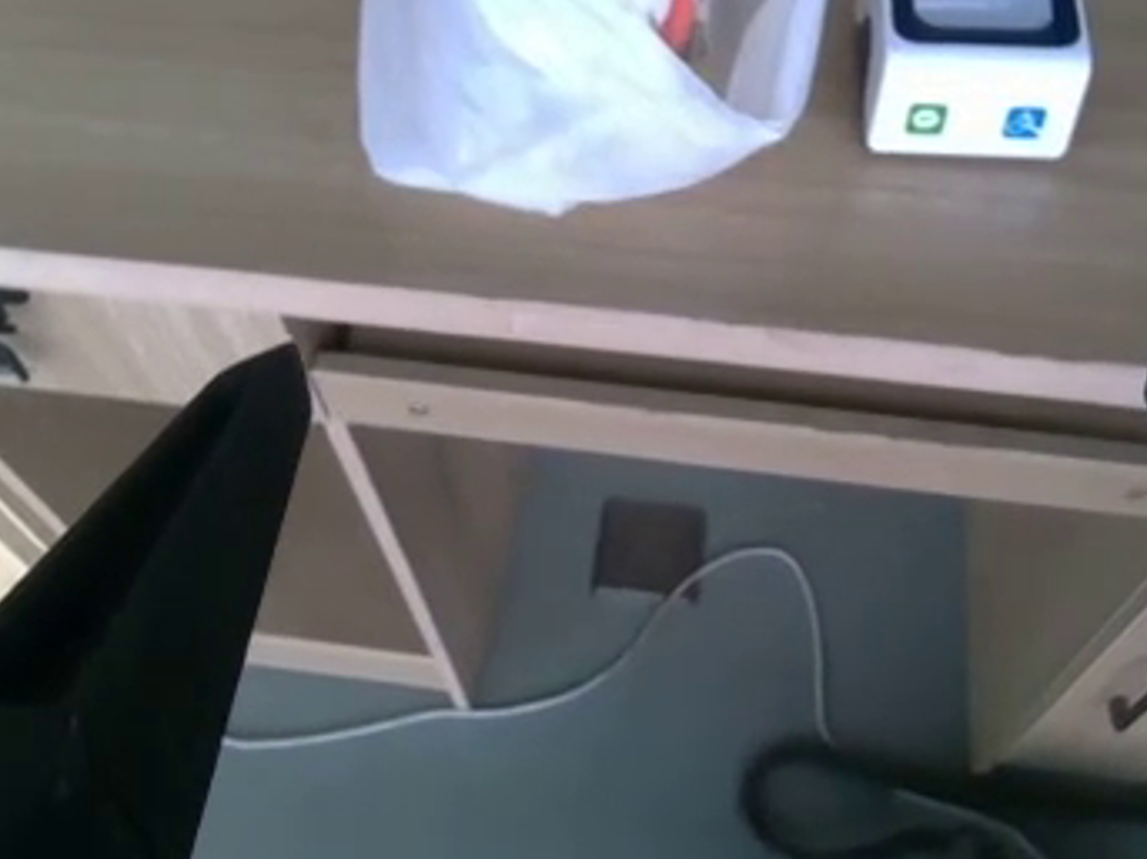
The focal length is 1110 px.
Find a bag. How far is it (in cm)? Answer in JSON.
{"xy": [536, 111], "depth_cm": 44.4}
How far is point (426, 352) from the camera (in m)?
0.60
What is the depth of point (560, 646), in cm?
115.4
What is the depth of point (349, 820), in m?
1.07
